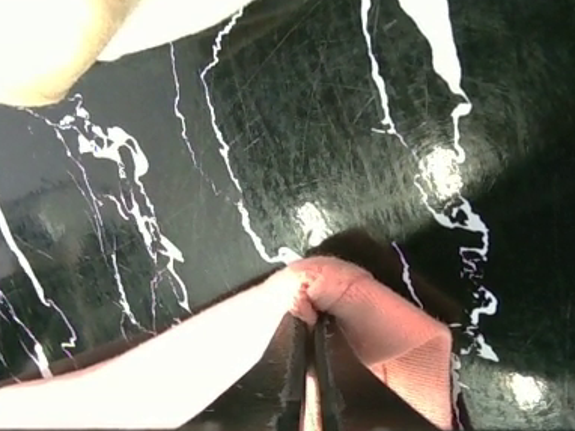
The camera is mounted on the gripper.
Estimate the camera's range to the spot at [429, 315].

0.132 m.

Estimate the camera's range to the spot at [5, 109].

0.208 m.

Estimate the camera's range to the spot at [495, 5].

0.100 m.

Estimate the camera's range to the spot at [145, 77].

0.160 m.

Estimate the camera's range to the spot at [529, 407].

0.125 m.

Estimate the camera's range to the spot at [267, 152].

0.144 m.

